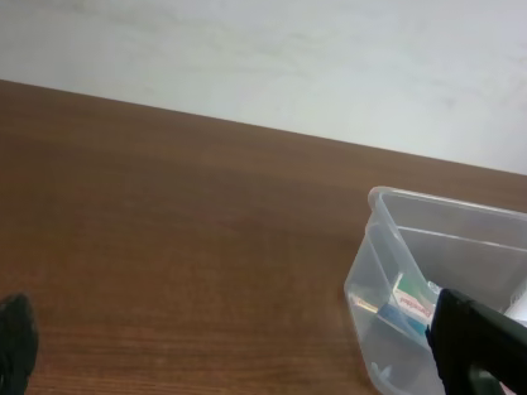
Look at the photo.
For the next grasp on the container at pixel [465, 245], shift left or shift right? Reply in plain English.
Answer: Relative to the gripper, the container at pixel [465, 245] is on the right.
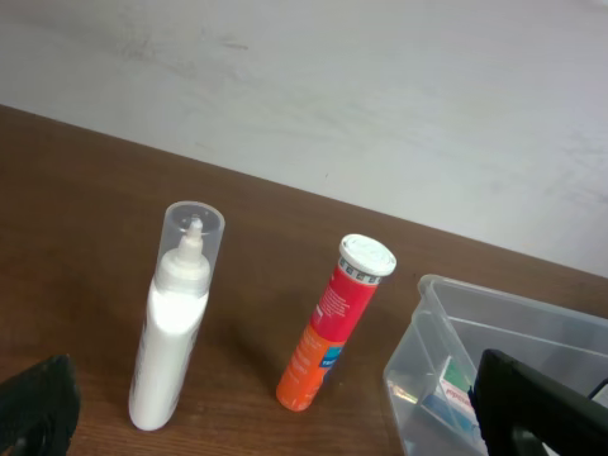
For the next grasp on the container at pixel [580, 347], shift left or shift right? Reply in plain English.
Answer: Relative to the gripper, the container at pixel [580, 347] is on the right.
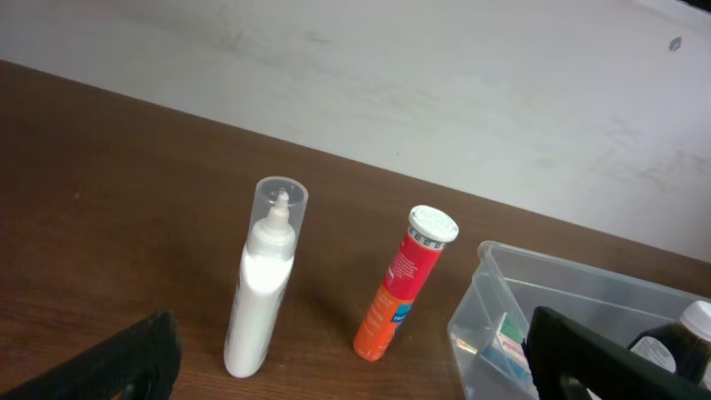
For the next grasp on the container at pixel [524, 279], shift left or shift right? Reply in plain English.
Answer: Relative to the gripper, the container at pixel [524, 279] is on the right.
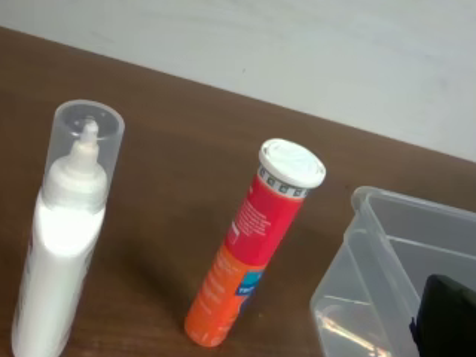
For the next grasp on the white bottle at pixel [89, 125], shift left or shift right? Reply in plain English.
Answer: Relative to the gripper, the white bottle is on the left.
